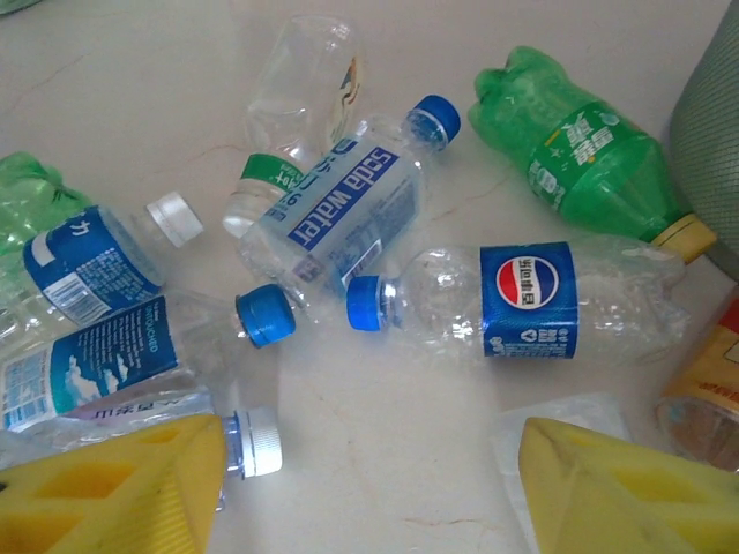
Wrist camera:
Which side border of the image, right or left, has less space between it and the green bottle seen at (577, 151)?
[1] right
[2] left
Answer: 1
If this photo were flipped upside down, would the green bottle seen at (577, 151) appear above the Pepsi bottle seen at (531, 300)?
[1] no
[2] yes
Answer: 1
